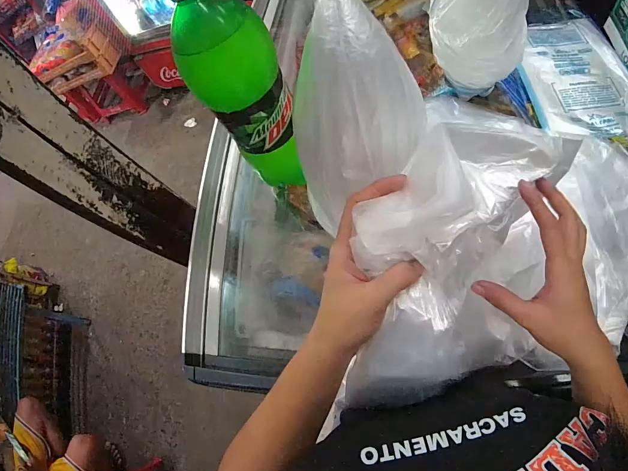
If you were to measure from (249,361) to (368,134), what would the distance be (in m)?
0.369

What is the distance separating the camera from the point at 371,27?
0.188 m

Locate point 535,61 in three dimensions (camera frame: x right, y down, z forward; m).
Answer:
(0.332, -0.273, 0.447)

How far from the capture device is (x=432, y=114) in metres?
0.494

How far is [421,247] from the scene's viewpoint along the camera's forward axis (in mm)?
239

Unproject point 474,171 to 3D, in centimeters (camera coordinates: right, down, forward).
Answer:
(11.6, -4.7, 24.9)

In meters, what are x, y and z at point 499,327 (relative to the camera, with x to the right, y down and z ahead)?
(0.144, 0.075, 0.258)

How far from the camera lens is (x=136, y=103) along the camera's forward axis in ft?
6.112

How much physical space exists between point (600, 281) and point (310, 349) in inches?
13.02

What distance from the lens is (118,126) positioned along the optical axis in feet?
6.148

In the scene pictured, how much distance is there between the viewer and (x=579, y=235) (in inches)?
9.25

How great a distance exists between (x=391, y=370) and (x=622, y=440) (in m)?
0.178

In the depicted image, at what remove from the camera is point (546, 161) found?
0.799ft

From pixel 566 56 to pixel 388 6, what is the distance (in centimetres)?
40.8

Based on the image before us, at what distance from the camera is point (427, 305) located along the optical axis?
24.1cm

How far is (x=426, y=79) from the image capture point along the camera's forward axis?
64.9 cm
